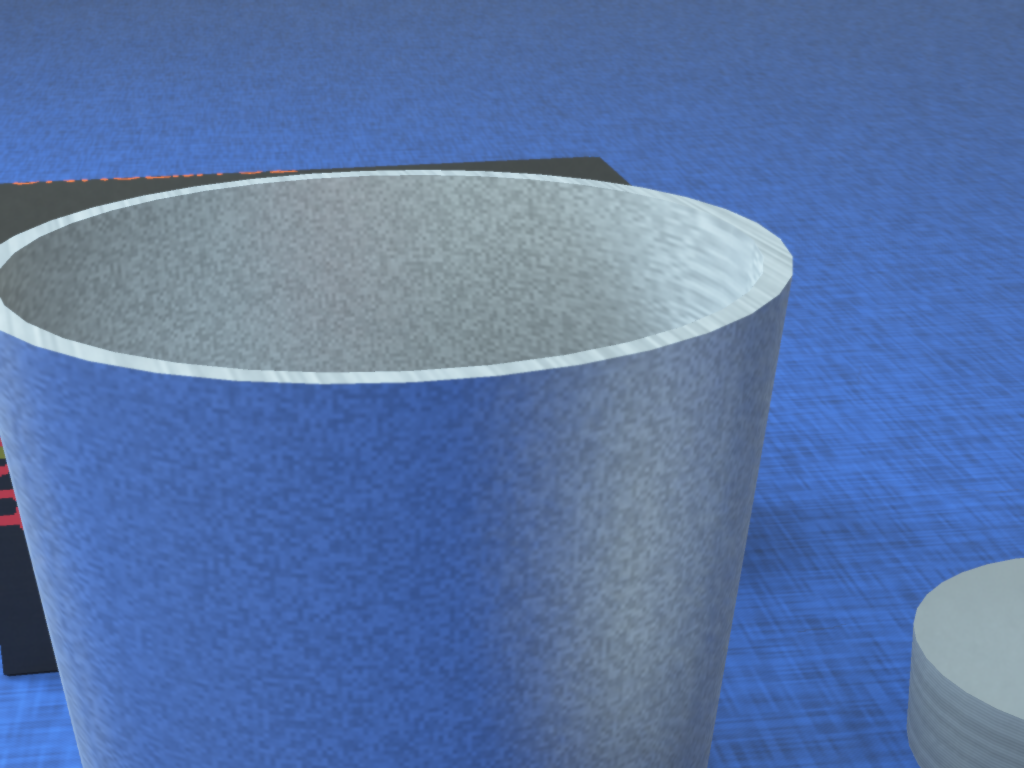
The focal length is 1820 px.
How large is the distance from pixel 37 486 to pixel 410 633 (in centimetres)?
4.0

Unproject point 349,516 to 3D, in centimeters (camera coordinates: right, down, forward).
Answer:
(-1.4, 1.2, 15.8)

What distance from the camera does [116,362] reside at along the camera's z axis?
0.520 feet

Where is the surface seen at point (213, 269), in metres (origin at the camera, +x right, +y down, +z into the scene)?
(-0.037, -0.014, 0.225)

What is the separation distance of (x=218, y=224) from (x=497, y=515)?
0.262ft

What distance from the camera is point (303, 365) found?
233mm

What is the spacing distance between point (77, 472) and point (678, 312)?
0.08 metres

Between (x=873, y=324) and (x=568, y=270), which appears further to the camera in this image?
(x=873, y=324)

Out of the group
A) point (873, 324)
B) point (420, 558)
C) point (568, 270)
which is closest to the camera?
point (420, 558)

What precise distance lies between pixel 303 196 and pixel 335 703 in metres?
0.08

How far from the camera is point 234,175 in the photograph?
1.178 ft

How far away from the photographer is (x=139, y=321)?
21.8cm

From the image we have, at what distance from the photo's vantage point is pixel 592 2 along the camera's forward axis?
1.24 m

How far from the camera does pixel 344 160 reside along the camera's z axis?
29.31 inches

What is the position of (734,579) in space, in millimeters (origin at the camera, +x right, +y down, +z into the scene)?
(23, 21, 191)

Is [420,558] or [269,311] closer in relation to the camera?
[420,558]

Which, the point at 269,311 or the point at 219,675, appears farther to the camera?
the point at 269,311

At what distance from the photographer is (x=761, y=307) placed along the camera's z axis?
17.3 cm

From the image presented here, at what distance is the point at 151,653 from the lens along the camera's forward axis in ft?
0.56

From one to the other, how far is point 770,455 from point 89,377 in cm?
27.9

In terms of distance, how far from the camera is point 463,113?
0.84 meters

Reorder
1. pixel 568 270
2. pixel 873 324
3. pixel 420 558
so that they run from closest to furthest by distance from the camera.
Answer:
pixel 420 558
pixel 568 270
pixel 873 324

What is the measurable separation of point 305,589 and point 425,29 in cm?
98.5
